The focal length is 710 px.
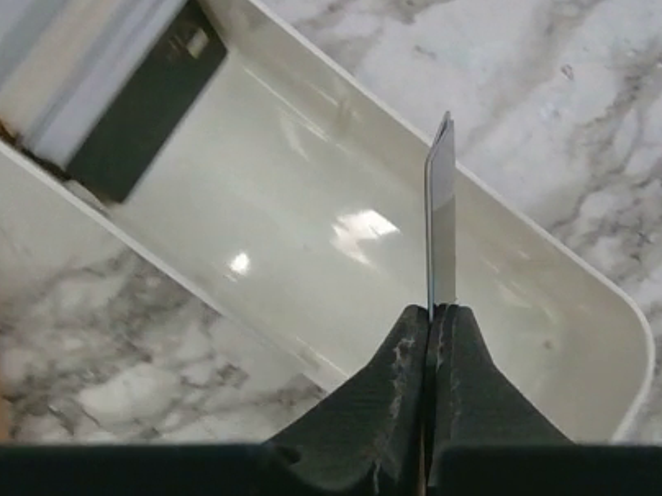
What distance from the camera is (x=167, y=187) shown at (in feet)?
1.121

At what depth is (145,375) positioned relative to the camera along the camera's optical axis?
33.8 centimetres

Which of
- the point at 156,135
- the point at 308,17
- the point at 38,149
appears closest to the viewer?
the point at 38,149

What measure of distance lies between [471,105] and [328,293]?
12.0 cm

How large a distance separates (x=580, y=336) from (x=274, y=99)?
0.187 meters

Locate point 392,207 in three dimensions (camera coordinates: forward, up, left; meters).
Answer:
(0.349, 0.020, -0.031)

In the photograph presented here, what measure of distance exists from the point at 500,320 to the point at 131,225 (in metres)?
0.178

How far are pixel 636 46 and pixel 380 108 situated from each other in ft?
0.613

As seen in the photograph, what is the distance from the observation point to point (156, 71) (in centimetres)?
30.4

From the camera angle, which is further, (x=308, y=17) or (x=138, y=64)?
(x=308, y=17)

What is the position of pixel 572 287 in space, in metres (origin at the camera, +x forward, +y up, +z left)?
(0.309, -0.018, -0.109)

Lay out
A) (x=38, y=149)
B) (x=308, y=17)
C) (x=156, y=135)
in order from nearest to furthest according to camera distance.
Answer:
(x=38, y=149)
(x=156, y=135)
(x=308, y=17)

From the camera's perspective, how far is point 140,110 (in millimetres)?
309

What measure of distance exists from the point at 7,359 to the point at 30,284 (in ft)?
0.108

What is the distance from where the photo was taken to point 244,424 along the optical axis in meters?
0.339

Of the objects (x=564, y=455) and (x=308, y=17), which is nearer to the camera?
(x=564, y=455)

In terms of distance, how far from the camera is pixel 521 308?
1.152 feet

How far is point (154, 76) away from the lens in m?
0.304

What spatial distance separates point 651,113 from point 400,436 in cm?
34.3

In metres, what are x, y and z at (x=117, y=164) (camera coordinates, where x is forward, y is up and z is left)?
(0.315, 0.035, 0.086)

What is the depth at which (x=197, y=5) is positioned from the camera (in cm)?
30.4

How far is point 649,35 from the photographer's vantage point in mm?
370

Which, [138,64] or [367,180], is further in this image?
[367,180]
